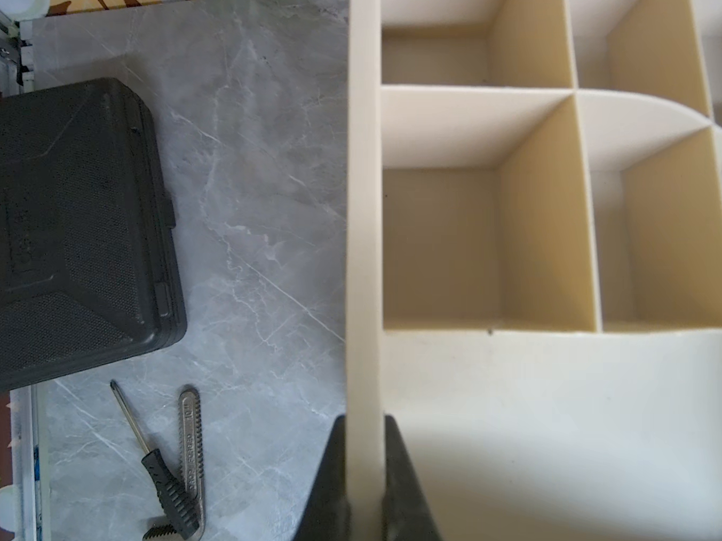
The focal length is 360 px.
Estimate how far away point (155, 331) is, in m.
0.294
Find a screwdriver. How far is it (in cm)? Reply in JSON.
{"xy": [177, 502], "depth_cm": 30.7}
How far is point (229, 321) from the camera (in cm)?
35.3
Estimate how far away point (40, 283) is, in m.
0.289
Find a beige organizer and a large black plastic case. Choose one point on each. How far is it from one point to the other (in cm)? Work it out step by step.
Beige organizer: pixel (625, 151), depth ≈ 14.3 cm
Large black plastic case: pixel (31, 173), depth ≈ 30.3 cm
Offset in the image plane ≈ 38.3 cm
Depth offset = 30.3 − 14.3 = 16.0 cm
Straight-line distance = √(offset in the image plane² + depth offset²) = √(38.3² + 16.0²) = 41.5 cm
